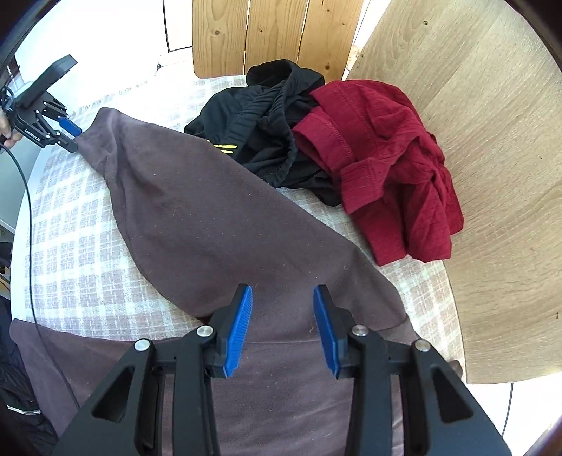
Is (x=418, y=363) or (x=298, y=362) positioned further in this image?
(x=298, y=362)

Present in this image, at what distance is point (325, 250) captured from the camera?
0.21 meters

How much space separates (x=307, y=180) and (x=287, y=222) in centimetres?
6.0

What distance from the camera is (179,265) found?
194 millimetres

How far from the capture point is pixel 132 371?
5.3 centimetres

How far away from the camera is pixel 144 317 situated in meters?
0.19

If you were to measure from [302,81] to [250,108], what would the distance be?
74 millimetres

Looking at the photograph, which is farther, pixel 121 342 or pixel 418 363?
pixel 121 342

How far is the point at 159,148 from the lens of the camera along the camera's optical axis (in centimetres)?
21.2

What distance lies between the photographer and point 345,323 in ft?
0.27

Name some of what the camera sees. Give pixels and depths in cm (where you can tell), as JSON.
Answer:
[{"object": "dark red garment", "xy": [386, 168]}, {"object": "crumpled black garment", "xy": [260, 126], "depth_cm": 21.5}, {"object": "black cable", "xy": [30, 218]}]

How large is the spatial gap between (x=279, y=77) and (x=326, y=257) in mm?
254

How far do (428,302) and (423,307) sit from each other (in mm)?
12

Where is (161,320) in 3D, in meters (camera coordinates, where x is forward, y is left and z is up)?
(0.192, 0.123, -0.089)

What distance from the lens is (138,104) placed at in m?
0.29

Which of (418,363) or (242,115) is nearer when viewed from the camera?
(418,363)

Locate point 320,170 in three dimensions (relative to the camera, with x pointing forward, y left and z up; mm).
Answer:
(225, -46, 72)

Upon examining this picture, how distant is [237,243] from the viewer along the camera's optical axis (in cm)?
19.9
